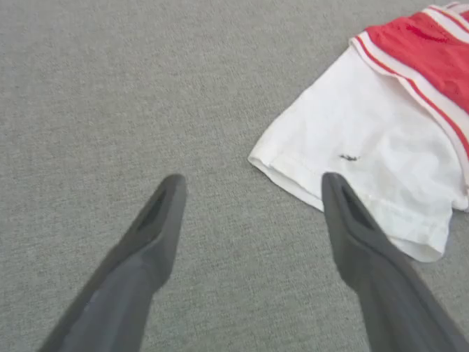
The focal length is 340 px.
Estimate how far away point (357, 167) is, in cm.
20.6
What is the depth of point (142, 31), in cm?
25.9
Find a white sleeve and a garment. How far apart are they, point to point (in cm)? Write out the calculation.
White sleeve: pixel (354, 129), depth ≈ 22.0 cm
Garment: pixel (465, 119), depth ≈ 20.1 cm
Gap in the image plane ≈ 6.1 cm
Depth gap = 22.0 − 20.1 = 1.9 cm
Total distance = √(gap in the image plane² + depth gap²) = √(6.1² + 1.9²) = 6.4 cm
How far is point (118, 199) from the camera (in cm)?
19.5
